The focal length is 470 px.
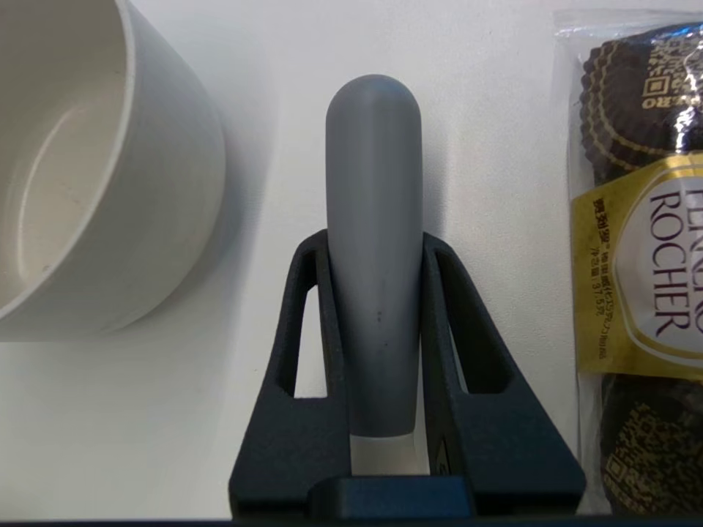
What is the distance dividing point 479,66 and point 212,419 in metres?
0.140

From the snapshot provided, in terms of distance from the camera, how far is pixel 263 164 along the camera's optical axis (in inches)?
6.54

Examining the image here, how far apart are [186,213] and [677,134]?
0.402ft

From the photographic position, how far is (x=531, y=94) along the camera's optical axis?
14.1 cm

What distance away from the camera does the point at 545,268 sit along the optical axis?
12.9 centimetres

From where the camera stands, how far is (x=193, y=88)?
0.469 ft

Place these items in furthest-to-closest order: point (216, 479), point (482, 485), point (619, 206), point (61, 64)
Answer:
point (61, 64) → point (216, 479) → point (619, 206) → point (482, 485)

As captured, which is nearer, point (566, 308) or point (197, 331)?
point (566, 308)

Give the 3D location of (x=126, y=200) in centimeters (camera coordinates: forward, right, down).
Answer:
(11.5, -5.5, -1.6)

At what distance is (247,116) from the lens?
17.3 centimetres

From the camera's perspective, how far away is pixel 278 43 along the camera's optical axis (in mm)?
175

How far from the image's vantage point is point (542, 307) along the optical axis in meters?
0.127

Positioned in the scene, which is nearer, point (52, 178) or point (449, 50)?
point (449, 50)

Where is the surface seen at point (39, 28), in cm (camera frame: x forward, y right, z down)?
(16.7, -11.2, -8.4)

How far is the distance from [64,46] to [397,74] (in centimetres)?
12.5

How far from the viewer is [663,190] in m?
0.096

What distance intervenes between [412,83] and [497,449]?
12.0 centimetres

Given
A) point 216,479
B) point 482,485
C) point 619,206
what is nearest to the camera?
point 482,485

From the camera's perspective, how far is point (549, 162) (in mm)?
135

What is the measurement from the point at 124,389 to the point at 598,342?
15.1 cm

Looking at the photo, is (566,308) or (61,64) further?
(61,64)

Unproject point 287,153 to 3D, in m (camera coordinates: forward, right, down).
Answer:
(0.164, -0.022, -0.038)

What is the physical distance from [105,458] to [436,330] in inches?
5.29
